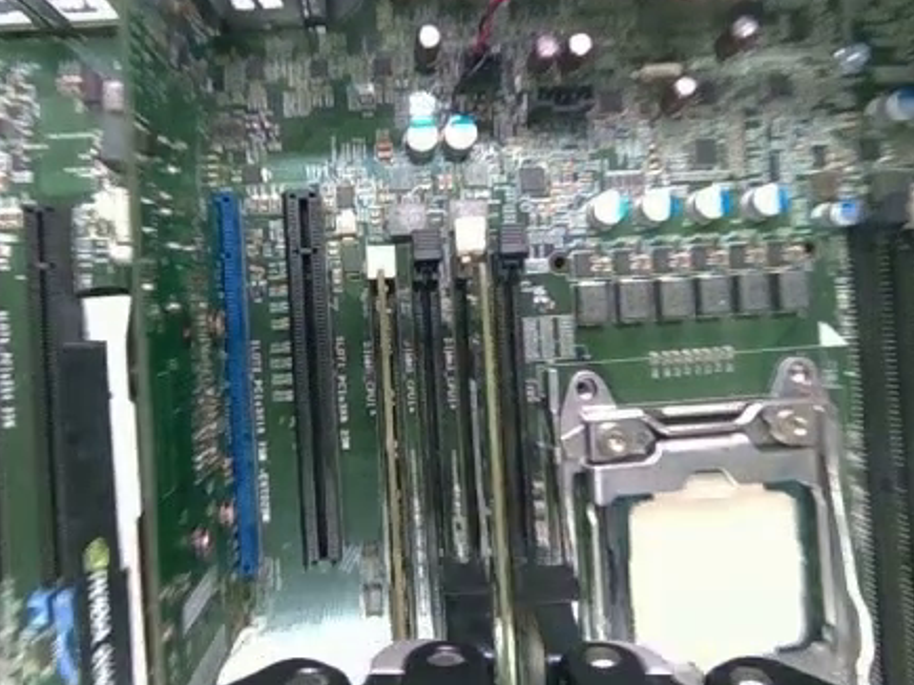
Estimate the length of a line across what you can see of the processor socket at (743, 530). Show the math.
Physical span: about 7.2 cm
Opposite edges: (570, 539), (847, 525)
Span in pixels = sqrt((847 - 570)^2 + (539 - 525)^2) = 277 px
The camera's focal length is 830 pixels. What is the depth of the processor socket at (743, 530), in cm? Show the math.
Depth = focal length * physical span / span in pixels = 830 * 7.2 / 277 = 21.6 cm
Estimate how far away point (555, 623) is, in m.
0.128
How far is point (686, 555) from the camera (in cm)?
20.5
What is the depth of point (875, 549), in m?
0.213
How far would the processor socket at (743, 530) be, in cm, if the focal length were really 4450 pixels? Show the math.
Depth = focal length * physical span / span in pixels = 4450 * 7.2 / 277 = 115.7 cm
